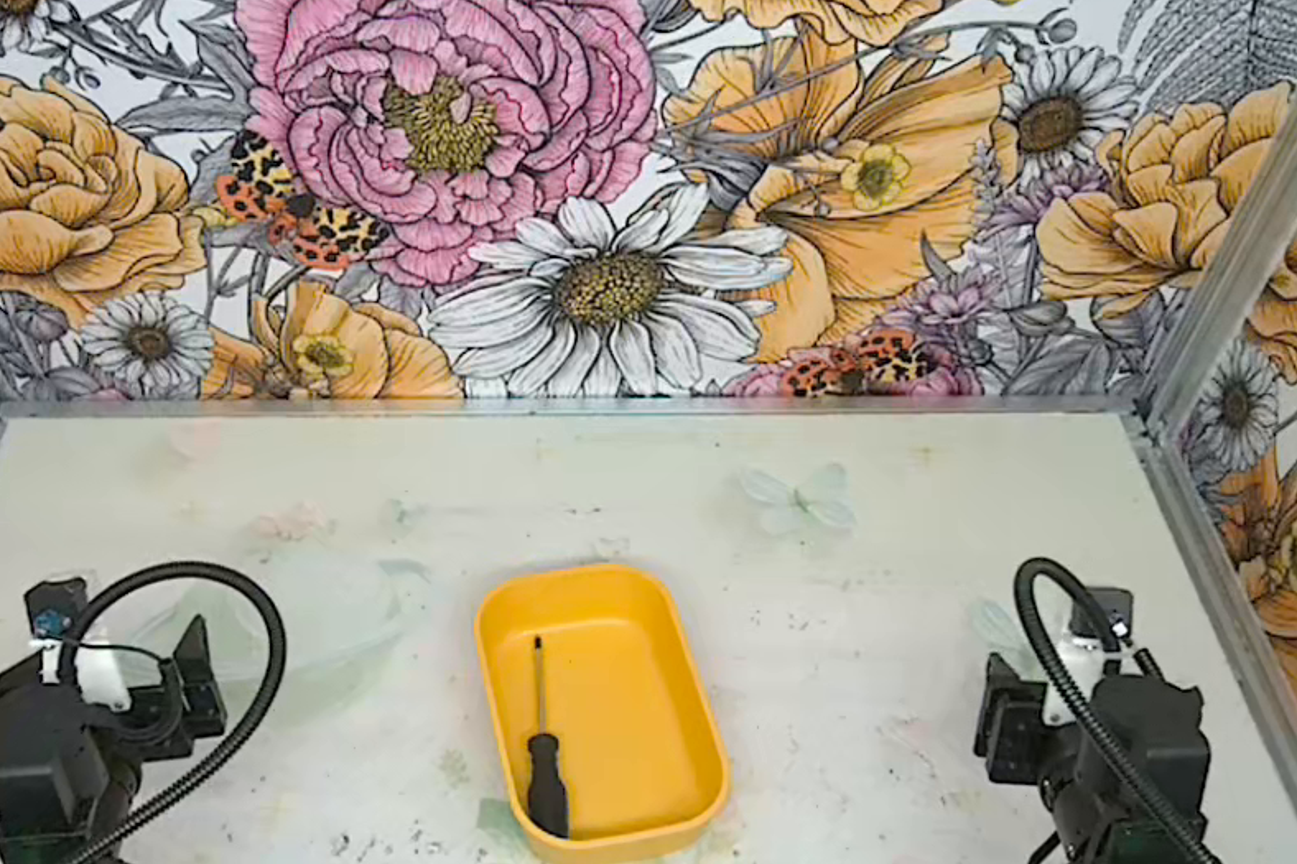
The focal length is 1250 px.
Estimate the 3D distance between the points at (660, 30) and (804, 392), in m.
0.434
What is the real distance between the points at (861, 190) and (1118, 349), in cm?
34.9
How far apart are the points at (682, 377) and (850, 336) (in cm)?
16.7
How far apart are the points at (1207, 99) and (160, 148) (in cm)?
87.3
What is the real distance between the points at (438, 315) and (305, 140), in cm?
21.7
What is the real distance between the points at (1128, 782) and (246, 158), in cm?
82.0
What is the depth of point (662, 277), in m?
1.166
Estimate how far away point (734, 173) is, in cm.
108.0
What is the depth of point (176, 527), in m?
1.149
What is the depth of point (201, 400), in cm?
128.5
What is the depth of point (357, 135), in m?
1.048
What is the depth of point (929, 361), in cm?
125.4
